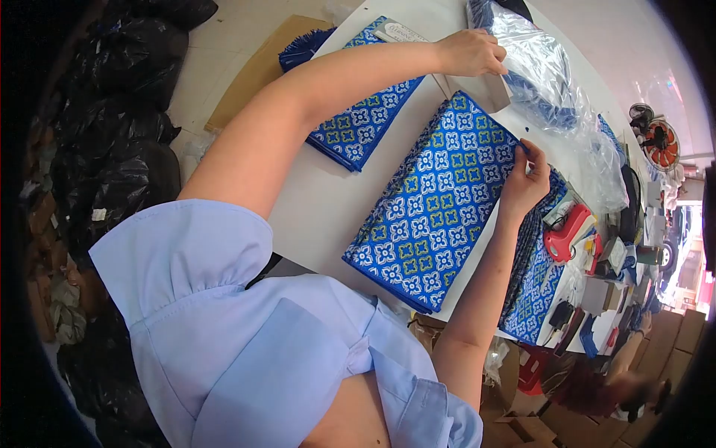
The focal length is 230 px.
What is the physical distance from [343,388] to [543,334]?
0.60 m

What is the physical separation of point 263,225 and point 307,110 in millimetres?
107

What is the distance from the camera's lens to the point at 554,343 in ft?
1.40

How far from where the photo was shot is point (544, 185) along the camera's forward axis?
0.794 feet

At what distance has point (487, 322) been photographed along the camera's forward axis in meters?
0.28

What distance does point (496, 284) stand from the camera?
10.96 inches

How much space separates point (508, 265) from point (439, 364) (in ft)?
0.58

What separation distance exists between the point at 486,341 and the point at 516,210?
197mm

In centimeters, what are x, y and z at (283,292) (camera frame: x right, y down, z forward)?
(-6.5, 5.7, 16.3)

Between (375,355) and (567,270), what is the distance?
0.57 m

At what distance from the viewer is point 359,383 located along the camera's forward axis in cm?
17.0

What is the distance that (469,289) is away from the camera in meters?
0.31

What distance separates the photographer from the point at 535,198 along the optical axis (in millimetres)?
252

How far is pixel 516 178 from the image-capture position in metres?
0.26

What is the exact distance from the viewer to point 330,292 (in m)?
0.23

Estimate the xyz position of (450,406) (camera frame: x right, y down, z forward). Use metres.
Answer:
(0.088, 0.201, 0.172)

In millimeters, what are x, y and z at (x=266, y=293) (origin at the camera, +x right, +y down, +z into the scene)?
(-74, 55, 150)
